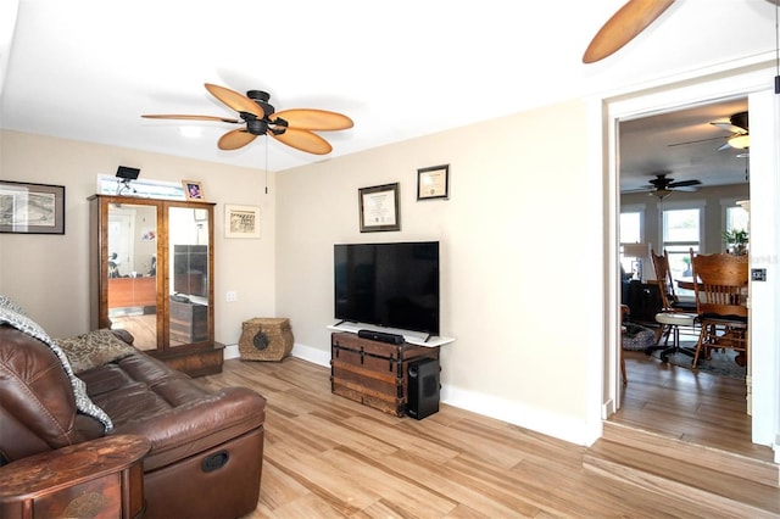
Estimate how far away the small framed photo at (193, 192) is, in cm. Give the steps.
Opposite edges: (183, 190), (204, 190)
True size ~ 22.8 cm
Apparent size = 204 - 183 = 21 px
Focal length ~ 410 px
Distance from the camera = focal length * true size / apparent size = 410 * 22.8 / 21 = 445.1 cm
